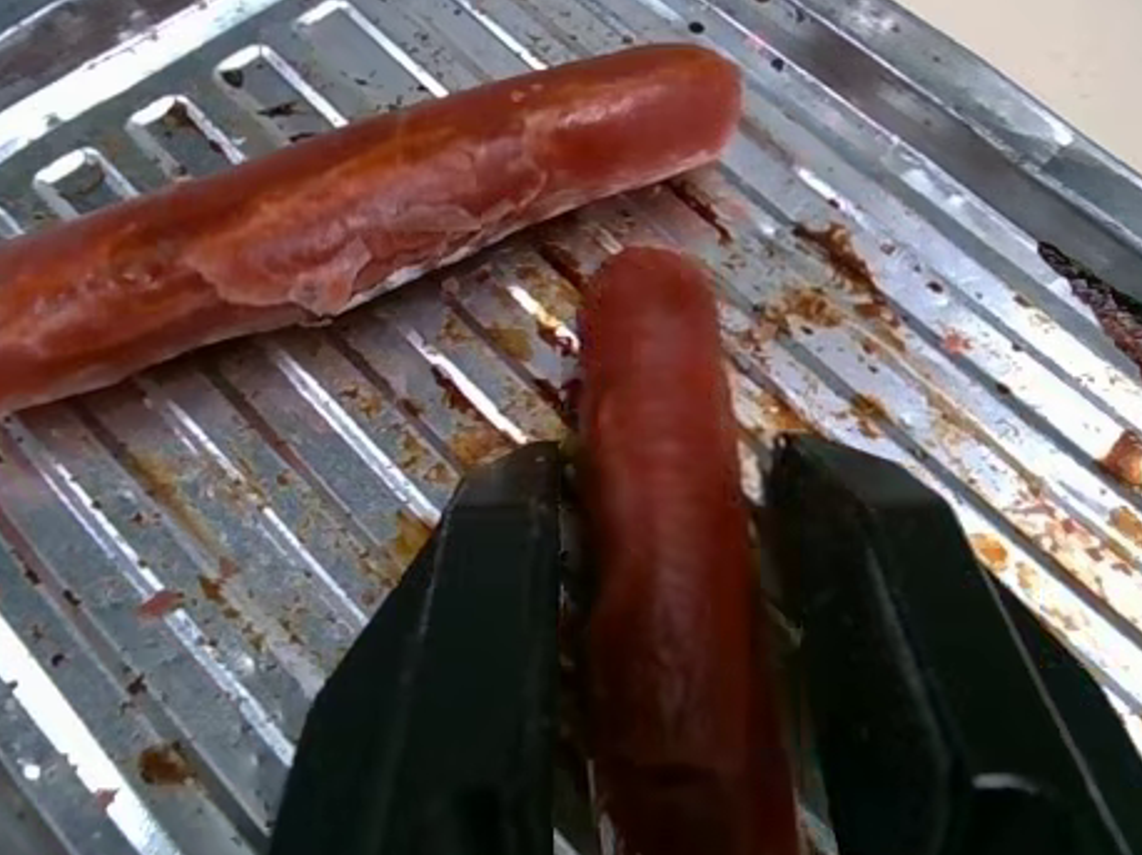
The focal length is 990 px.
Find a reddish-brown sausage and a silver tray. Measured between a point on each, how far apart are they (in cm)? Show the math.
Reddish-brown sausage: at (654, 415), depth ≈ 9.4 cm
Silver tray: at (1140, 592), depth ≈ 11.1 cm
Offset across the image ≈ 5.9 cm
Depth offset = 11.1 - 9.4 = 1.7 cm
Total distance = √(offset across the image² + depth offset²) = √(5.9² + 1.7²) = 6.1 cm
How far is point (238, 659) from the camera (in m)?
0.10
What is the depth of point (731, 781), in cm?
7.7
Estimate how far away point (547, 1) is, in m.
0.14
